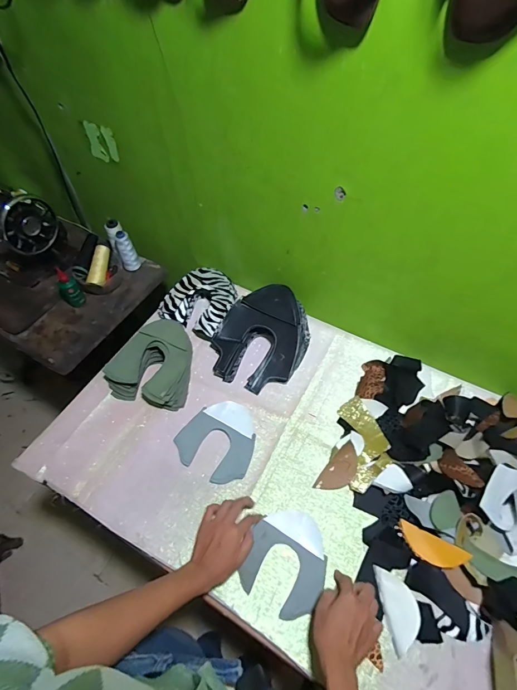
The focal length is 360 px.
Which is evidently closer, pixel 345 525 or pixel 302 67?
pixel 302 67

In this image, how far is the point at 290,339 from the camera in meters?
0.782

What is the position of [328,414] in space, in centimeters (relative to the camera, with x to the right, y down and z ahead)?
(14.7, 14.5, 74.3)

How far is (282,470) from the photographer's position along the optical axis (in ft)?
2.251

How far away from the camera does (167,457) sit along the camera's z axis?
0.697m

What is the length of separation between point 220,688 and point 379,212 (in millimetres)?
660

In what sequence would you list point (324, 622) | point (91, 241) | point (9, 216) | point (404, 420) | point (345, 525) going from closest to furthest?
1. point (324, 622)
2. point (345, 525)
3. point (404, 420)
4. point (9, 216)
5. point (91, 241)

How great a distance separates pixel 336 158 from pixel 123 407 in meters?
0.635

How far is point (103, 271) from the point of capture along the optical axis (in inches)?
37.09

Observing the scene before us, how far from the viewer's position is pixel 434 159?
1.689 feet

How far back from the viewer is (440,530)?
572 mm

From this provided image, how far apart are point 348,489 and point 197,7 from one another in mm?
815

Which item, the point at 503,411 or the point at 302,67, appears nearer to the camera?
the point at 302,67

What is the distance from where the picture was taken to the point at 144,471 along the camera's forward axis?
687 millimetres

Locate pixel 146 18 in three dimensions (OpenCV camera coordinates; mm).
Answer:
(-180, -528, 575)

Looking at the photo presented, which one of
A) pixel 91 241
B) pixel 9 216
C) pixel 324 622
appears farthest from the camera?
pixel 91 241

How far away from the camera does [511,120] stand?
434 millimetres

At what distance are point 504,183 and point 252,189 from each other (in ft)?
1.415

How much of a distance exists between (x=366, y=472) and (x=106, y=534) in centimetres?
106.8

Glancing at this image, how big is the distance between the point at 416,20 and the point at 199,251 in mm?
645

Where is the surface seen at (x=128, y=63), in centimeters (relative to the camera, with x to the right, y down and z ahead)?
(-24.0, -51.9, 65.6)

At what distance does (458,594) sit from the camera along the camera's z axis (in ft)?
1.843

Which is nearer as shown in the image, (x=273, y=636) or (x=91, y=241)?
(x=273, y=636)
